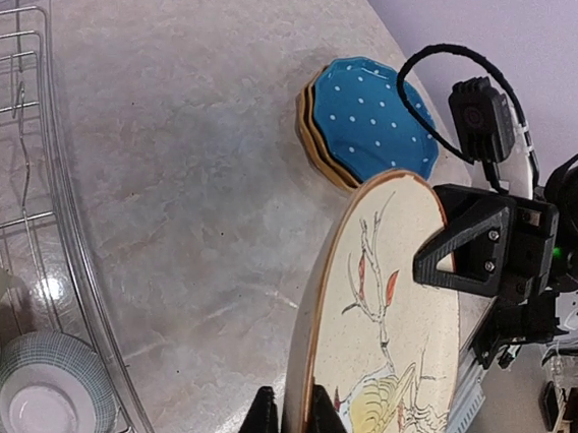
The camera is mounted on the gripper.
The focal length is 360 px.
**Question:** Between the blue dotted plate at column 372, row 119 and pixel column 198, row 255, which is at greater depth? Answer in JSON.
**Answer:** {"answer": "blue dotted plate at column 372, row 119"}

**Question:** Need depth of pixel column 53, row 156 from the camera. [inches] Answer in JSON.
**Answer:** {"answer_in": 11.2}

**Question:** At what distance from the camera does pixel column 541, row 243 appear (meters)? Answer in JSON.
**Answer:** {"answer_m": 0.188}

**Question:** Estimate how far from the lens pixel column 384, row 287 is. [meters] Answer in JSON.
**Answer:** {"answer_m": 0.150}

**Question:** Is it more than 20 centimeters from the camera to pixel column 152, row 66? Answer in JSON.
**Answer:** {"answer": true}

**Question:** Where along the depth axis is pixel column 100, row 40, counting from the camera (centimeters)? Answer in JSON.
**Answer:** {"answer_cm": 33.4}

